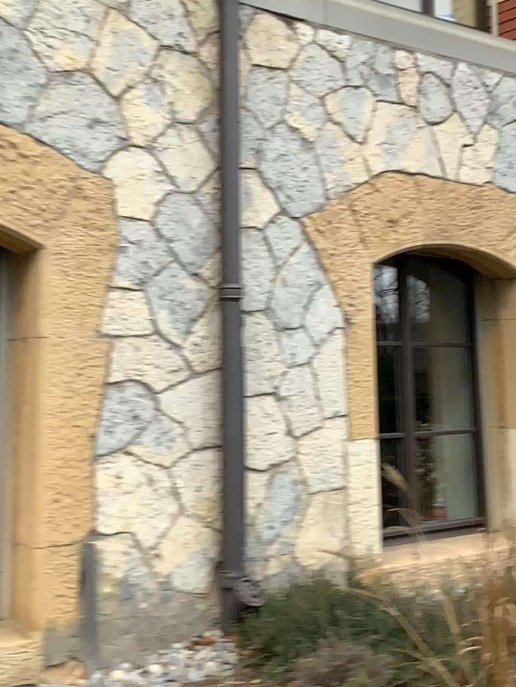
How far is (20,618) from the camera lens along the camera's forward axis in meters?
4.26

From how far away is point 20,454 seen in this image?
4.27 meters

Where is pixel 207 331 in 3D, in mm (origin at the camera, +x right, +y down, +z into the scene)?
(-243, -58, 4680)

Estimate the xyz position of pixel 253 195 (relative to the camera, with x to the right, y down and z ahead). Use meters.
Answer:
(-0.02, -0.75, 4.86)

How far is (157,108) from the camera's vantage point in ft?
14.9

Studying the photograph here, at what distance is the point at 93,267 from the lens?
432 centimetres

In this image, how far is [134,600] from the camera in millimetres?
4423

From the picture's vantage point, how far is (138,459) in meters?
4.46

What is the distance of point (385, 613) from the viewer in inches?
157

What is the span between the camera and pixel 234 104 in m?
4.74

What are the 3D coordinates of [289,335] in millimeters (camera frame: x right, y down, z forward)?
(162, -39, 5034)

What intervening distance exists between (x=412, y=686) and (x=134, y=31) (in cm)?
307

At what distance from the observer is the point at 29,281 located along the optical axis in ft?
13.9
